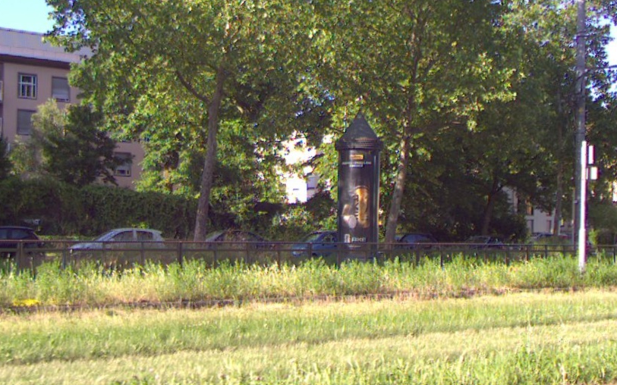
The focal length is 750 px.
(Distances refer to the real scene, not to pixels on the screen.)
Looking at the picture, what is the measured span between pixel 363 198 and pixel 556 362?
19.5 metres

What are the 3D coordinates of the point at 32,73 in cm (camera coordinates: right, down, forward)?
(-2798, -1167, 7330)

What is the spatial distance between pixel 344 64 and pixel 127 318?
20.8 metres

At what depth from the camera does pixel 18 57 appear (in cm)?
7257

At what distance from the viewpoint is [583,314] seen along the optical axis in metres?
11.7

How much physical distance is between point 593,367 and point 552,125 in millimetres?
33157

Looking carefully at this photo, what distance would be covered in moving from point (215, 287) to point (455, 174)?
40.8m

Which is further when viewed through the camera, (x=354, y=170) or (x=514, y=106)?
(x=514, y=106)

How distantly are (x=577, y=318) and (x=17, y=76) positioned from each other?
233 feet

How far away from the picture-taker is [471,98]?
29097 mm

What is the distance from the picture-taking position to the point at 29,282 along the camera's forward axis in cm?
1105

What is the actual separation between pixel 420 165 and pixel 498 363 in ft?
126

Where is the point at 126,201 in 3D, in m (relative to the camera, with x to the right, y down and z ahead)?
(-10.07, 0.51, 40.26)

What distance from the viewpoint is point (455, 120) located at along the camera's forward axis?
32779mm

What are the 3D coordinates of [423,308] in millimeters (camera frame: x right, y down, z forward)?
(1604, 1599, 10861)

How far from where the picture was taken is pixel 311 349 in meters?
7.64

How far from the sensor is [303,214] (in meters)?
46.2

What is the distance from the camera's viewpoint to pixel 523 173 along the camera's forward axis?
4865 cm

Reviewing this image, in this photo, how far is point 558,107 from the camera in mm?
38108

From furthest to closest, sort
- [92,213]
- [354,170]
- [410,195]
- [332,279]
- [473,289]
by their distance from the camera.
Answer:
[410,195]
[92,213]
[354,170]
[473,289]
[332,279]

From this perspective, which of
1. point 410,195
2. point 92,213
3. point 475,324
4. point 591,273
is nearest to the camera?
point 475,324

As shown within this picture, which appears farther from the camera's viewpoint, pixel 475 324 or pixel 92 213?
pixel 92 213

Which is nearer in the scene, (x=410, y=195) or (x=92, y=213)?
(x=92, y=213)
